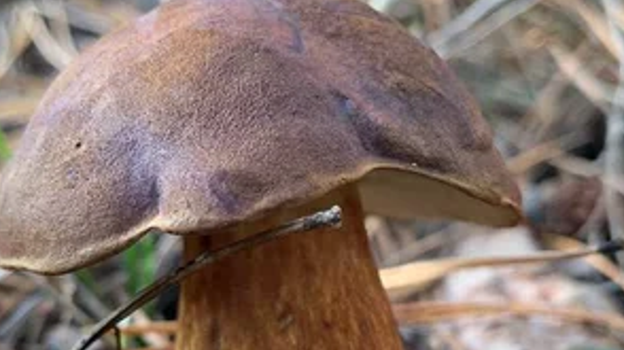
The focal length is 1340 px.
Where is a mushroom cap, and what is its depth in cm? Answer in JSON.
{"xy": [243, 128], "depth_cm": 17.4}
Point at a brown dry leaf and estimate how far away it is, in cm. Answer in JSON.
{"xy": [493, 340], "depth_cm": 26.7}
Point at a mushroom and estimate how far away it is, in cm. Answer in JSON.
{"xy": [283, 302], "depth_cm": 20.5}
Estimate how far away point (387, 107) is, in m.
0.18
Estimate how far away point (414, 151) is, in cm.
18.2
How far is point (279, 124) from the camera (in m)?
0.17
